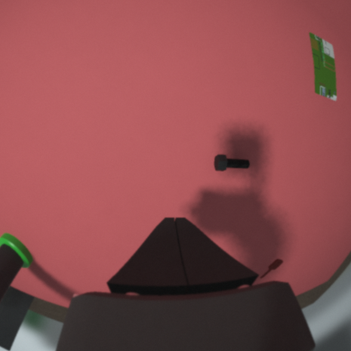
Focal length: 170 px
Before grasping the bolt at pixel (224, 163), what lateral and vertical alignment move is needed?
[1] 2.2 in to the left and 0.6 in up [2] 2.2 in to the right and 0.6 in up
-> [2]
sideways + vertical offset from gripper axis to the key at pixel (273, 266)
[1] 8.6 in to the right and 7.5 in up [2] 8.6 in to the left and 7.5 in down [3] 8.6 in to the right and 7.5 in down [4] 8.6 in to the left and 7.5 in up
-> [3]
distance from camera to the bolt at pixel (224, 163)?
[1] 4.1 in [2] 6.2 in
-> [2]
